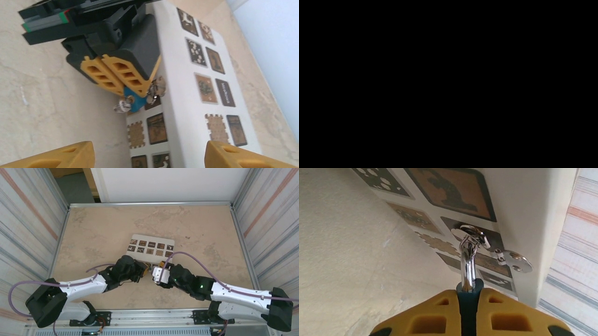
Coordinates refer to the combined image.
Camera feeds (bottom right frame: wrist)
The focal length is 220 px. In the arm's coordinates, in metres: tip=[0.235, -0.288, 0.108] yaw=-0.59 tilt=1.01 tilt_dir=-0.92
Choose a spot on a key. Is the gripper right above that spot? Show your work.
Key: at (517, 261)
Spot straight below the gripper: (340, 219)
Gap right in the image ~ 0.022 m
Gap up in the image ~ 0.010 m (as if seen from straight overhead; perspective puts the point's pixel below the landing spot)
Image right, in the arm's axes = (cos(yaw), sin(yaw)) = (cos(-0.59), sin(-0.59)) = (0.831, -0.556)
Image up, in the arm's axes = (-sin(yaw), cos(yaw)) = (0.556, 0.831)
Move = gap right * image right + gap up * image up = 0.022 * (0.831, -0.556) + 0.010 * (0.556, 0.831) = (0.024, -0.004) m
Goal = tip + move = (0.235, -0.288) + (0.024, -0.004) = (0.259, -0.292) m
Distance to move = sqrt(0.024**2 + (-0.004)**2) = 0.024 m
Lined up (within 0.02 m)? 0.024 >= 0.02, so no
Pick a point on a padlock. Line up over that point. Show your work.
Padlock: at (470, 290)
Spot straight below the gripper: (340, 219)
Gap right in the image ~ -0.001 m
Gap up in the image ~ 0.011 m (as if seen from straight overhead; perspective puts the point's pixel below the landing spot)
Image right, in the arm's axes = (cos(yaw), sin(yaw)) = (cos(-0.59), sin(-0.59)) = (0.831, -0.556)
Image up, in the arm's axes = (-sin(yaw), cos(yaw)) = (0.556, 0.831)
Move = gap right * image right + gap up * image up = -0.001 * (0.831, -0.556) + 0.011 * (0.556, 0.831) = (0.005, 0.010) m
Goal = tip + move = (0.235, -0.288) + (0.005, 0.010) = (0.240, -0.278) m
Distance to move = sqrt(0.005**2 + 0.010**2) = 0.011 m
Already lined up (within 0.02 m)? 0.011 < 0.02, so yes
